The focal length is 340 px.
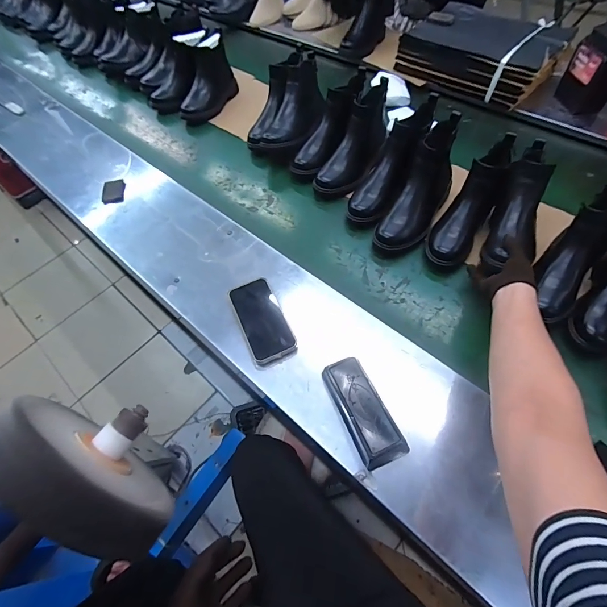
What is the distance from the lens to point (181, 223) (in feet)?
2.53

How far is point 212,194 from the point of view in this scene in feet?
2.80

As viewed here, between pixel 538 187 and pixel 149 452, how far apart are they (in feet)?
3.90

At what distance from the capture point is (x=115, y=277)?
1.80 m

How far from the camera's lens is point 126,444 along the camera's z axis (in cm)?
47.9

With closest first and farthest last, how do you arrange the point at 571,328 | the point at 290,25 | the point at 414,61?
1. the point at 571,328
2. the point at 414,61
3. the point at 290,25

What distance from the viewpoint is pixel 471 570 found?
421 millimetres

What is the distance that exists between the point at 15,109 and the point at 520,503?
5.466ft

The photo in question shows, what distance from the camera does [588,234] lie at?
549mm

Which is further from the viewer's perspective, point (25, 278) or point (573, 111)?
point (25, 278)

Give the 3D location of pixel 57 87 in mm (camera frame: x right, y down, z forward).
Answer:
(-899, -789, 1243)

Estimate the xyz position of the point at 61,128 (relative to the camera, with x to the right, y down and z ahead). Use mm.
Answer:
(-881, -637, 1238)

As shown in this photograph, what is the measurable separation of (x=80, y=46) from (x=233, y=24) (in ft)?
2.02

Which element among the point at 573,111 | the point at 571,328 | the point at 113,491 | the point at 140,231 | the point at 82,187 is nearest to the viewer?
the point at 113,491

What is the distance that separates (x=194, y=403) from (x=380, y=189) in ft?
3.42

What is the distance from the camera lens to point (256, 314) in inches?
24.33

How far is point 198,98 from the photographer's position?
1.04m

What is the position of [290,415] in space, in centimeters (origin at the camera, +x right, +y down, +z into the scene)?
(-2.1, 17.4, 53.2)

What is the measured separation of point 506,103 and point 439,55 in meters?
0.22

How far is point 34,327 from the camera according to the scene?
1.59 meters

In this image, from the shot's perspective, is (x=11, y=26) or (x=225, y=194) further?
(x=11, y=26)

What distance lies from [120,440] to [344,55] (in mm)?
1186

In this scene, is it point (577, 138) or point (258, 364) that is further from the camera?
point (577, 138)
